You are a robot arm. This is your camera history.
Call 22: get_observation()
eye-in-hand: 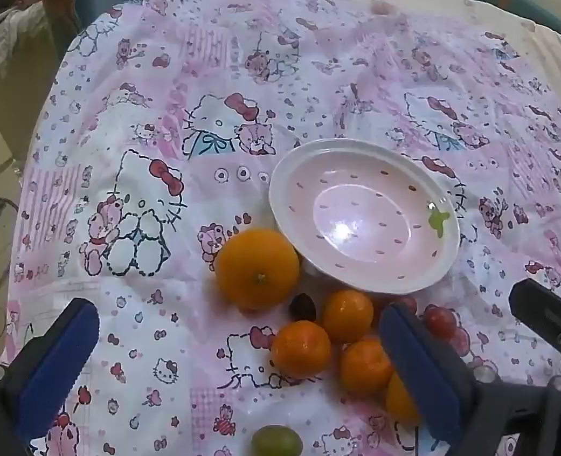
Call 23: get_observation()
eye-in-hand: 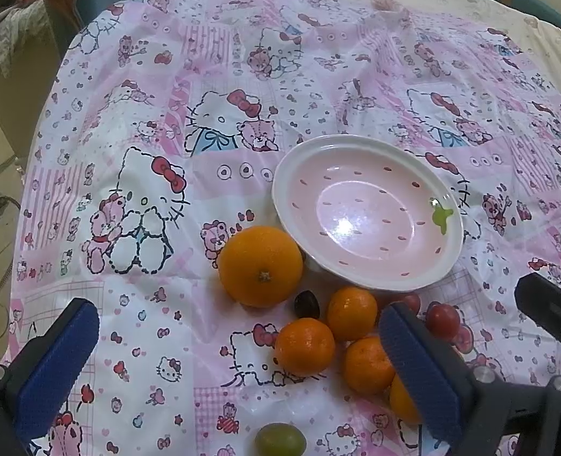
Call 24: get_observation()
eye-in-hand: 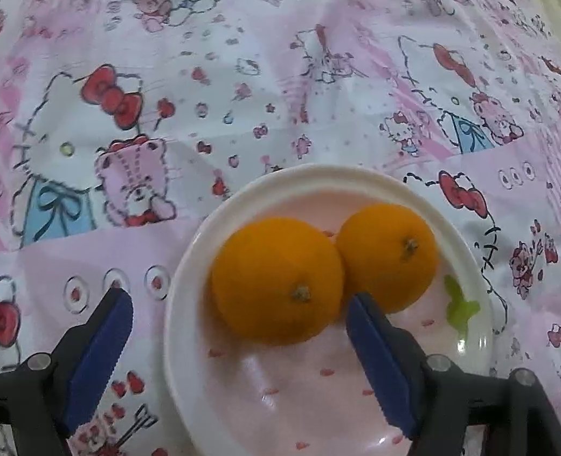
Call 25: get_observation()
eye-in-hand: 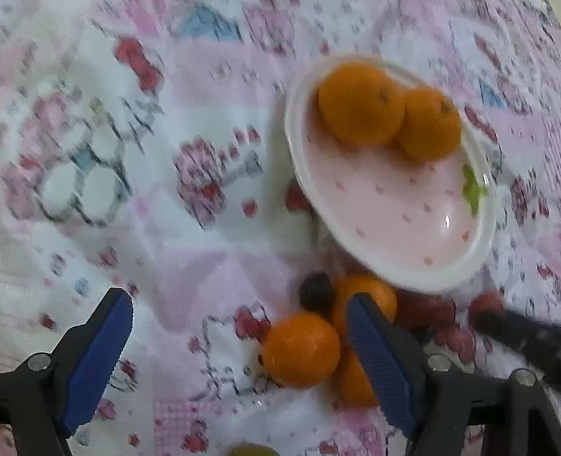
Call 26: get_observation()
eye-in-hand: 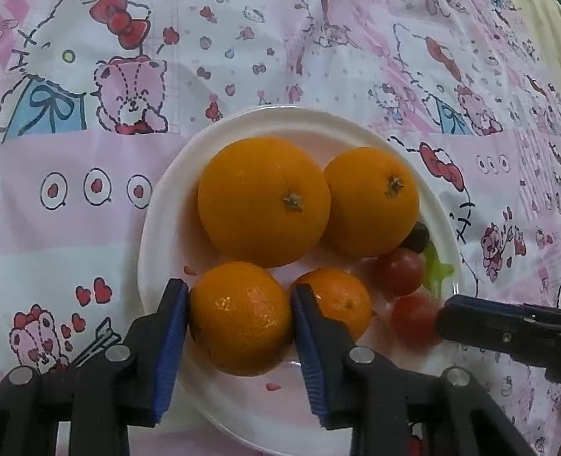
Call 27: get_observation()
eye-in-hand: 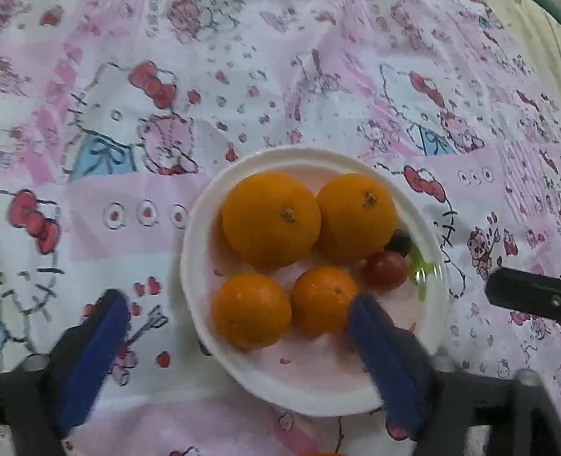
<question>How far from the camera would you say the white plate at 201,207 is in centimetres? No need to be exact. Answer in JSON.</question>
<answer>{"estimate_cm": 21}</answer>
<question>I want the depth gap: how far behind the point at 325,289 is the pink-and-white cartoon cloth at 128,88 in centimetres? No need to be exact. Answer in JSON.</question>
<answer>{"estimate_cm": 4}</answer>
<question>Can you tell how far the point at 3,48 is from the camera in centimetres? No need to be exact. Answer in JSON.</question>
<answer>{"estimate_cm": 20}</answer>
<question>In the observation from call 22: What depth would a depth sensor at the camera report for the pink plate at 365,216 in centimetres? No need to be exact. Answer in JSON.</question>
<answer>{"estimate_cm": 34}</answer>
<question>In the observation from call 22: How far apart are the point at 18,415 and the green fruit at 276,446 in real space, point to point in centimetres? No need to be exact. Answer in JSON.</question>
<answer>{"estimate_cm": 17}</answer>
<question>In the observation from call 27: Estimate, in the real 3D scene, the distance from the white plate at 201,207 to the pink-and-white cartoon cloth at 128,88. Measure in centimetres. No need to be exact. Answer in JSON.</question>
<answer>{"estimate_cm": 13}</answer>
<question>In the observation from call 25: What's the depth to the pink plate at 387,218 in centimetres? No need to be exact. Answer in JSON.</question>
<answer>{"estimate_cm": 23}</answer>
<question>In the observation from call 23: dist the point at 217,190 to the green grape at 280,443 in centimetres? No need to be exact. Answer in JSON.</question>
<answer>{"estimate_cm": 23}</answer>
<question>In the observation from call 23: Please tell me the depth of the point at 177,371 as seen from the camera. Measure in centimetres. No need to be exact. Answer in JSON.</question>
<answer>{"estimate_cm": 21}</answer>
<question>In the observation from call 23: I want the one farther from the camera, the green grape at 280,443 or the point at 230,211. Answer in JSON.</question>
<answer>{"estimate": "point at 230,211"}</answer>
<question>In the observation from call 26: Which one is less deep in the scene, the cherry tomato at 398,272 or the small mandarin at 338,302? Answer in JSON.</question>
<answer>{"estimate": "small mandarin"}</answer>
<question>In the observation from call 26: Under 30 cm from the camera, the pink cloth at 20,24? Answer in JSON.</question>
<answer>{"estimate": true}</answer>
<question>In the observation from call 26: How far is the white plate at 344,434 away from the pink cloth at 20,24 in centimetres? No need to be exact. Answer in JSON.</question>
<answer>{"estimate_cm": 32}</answer>
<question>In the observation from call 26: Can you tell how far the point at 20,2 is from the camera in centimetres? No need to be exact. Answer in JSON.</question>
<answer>{"estimate_cm": 14}</answer>
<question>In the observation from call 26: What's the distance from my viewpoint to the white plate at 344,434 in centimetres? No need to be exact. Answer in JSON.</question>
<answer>{"estimate_cm": 14}</answer>
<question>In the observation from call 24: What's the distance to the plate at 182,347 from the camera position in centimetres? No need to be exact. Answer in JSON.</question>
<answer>{"estimate_cm": 14}</answer>
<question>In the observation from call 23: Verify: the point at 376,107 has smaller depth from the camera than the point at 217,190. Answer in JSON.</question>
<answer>{"estimate": false}</answer>
